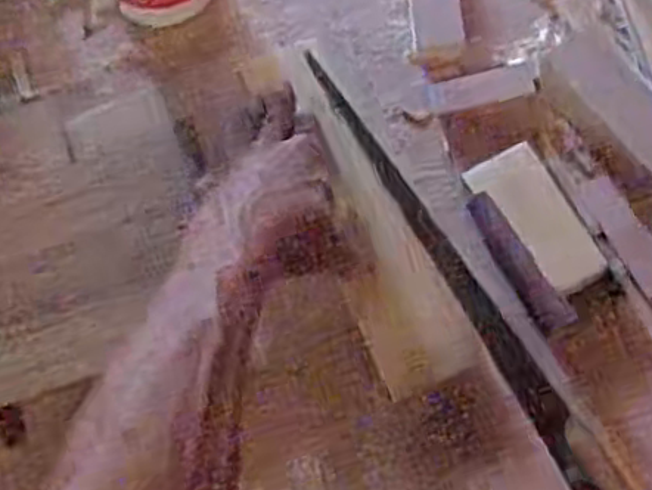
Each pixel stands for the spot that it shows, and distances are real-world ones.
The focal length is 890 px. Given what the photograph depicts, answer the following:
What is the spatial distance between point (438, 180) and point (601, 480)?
0.691 feet

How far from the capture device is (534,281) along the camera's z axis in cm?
55.6

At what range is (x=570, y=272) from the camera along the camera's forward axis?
0.556 metres

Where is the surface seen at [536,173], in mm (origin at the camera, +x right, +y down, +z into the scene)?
(140, -48, 579)

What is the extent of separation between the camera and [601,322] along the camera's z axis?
549 mm

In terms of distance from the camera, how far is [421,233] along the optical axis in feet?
1.797

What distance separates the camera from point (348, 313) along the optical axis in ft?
1.804

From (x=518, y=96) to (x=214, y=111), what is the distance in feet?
0.684

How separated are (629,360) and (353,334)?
170 millimetres

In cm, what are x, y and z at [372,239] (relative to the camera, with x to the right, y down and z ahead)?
(3.0, -0.4, 55.0)

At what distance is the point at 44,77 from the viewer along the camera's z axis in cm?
61.9

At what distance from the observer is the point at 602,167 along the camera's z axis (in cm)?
58.3

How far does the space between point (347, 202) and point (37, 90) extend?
9.30 inches

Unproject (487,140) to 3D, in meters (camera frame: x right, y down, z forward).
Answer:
(0.112, -0.072, 0.598)

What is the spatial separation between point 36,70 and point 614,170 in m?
0.403

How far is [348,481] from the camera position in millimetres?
531

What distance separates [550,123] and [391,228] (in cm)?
14.3

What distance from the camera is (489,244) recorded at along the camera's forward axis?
56.9cm
